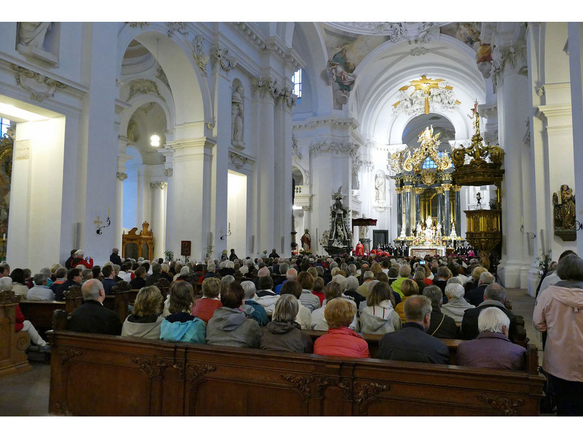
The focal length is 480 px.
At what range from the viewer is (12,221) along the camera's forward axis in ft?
30.6

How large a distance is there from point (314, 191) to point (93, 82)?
56.7 ft

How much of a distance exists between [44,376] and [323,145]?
73.1ft

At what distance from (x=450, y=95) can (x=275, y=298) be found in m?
31.2

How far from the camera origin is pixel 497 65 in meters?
14.7

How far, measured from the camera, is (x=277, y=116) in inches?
714

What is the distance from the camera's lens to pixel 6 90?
8.06 metres

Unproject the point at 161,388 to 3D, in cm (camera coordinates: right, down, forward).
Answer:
(-88, 114, 321)

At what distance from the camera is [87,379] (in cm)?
343

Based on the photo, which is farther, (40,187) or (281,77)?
(281,77)

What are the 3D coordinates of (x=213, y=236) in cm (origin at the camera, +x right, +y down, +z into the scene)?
(-234, 53, 1438)

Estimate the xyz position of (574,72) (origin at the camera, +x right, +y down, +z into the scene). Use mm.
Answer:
(3872, -1999, 6522)

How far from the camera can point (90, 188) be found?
9608 mm

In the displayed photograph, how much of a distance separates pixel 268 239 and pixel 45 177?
8.77 m

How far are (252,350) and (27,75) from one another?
7703 mm

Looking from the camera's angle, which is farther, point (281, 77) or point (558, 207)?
point (281, 77)

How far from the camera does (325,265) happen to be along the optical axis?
38.8ft

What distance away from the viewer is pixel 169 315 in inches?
142

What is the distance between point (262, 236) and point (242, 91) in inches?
199

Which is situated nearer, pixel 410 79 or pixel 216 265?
pixel 216 265

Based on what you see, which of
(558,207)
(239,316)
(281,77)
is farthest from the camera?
(281,77)

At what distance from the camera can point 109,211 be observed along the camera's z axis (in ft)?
33.4

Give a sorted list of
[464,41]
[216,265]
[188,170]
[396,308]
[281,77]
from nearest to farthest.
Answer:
[396,308] < [216,265] < [188,170] < [281,77] < [464,41]
